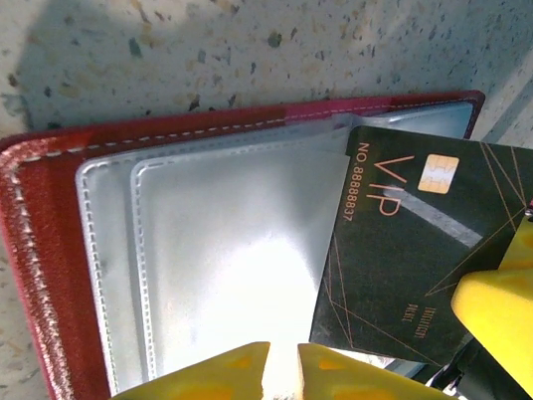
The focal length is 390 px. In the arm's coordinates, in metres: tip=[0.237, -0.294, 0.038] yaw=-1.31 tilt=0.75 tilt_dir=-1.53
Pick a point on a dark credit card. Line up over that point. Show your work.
Dark credit card: at (418, 252)
Where the gripper would land: (234, 313)
Error right in the image ≈ 0.053 m
Error up in the image ≈ 0.005 m
Image right, in the arm's axes = (cos(yaw), sin(yaw)) = (cos(-1.31), sin(-1.31)) = (0.258, -0.966)
Image up, in the arm's axes = (-sin(yaw), cos(yaw)) = (0.966, 0.258)
Move = error right · image right + error up · image up = 0.053 · (0.258, -0.966) + 0.005 · (0.966, 0.258) = (0.019, -0.050) m
New position = tip + move = (0.237, -0.294) + (0.019, -0.050) = (0.256, -0.344) m
Length of the move = √(0.019² + (-0.050)²) = 0.053 m
Lined up already (within 0.02 m)? 0.053 ≥ 0.02, so no
